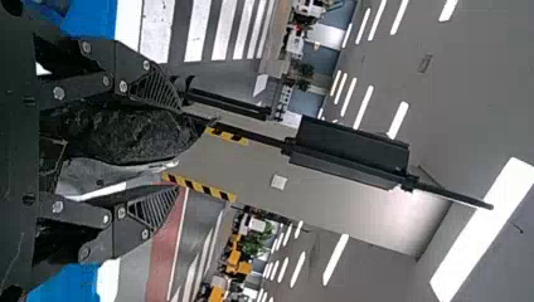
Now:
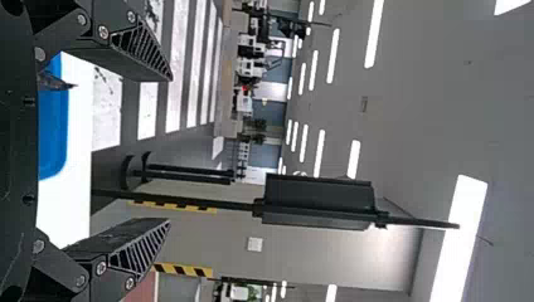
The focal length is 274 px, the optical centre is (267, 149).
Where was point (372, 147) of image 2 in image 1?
[420, 112]
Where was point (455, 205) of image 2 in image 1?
[496, 186]
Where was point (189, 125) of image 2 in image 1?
[235, 56]
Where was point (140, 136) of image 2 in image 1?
[187, 58]
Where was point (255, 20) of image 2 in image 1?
out of view
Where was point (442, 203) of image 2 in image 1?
[482, 181]
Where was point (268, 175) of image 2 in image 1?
[304, 117]
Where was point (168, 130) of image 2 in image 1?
[214, 57]
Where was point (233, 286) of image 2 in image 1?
[253, 217]
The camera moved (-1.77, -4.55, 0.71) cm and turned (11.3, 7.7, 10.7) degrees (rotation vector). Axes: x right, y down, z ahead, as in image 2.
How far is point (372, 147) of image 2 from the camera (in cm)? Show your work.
In image 1: (420, 112)
Lens distortion: small
Without the rotation = (420, 112) rotated by (-11.3, -7.7, -10.7) degrees = (369, 144)
Disparity in x = 369 - 372 = -3 px, too small to triangulate
Estimated depth ~ 365.8 cm
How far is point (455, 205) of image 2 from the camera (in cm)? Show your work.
In image 1: (496, 186)
Lens distortion: small
Without the rotation = (496, 186) rotated by (-11.3, -7.7, -10.7) degrees = (452, 199)
Disparity in y = 199 - 205 = -6 px, too small to triangulate
Estimated depth ~ 207.1 cm
